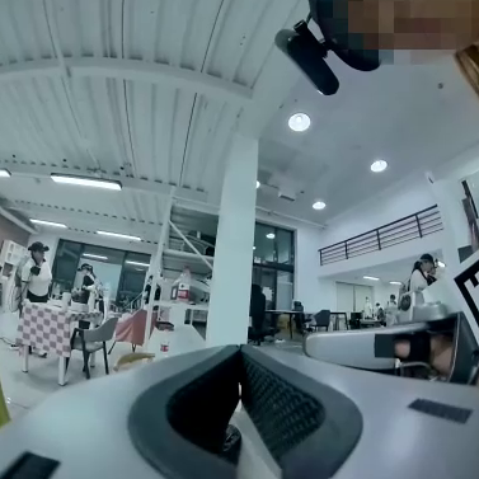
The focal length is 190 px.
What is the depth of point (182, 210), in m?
1.748
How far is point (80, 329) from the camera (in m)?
1.534
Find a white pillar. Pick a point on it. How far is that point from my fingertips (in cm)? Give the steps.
Where the fingertips would meet: at (248, 340), depth ≈ 11.0 cm
White pillar: at (229, 299), depth ≈ 134.6 cm
Ahead = object depth - fingertip depth = 134.6 - 11.0 = 123.6 cm
Right of the fingertips ≈ -5.2 cm
Down from the fingertips ≈ 28.6 cm
Straight-line distance = √(ahead² + right² + down²) = √(123.6² + (-5.2)² + 28.6²) = 127.0 cm
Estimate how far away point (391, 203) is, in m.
5.413
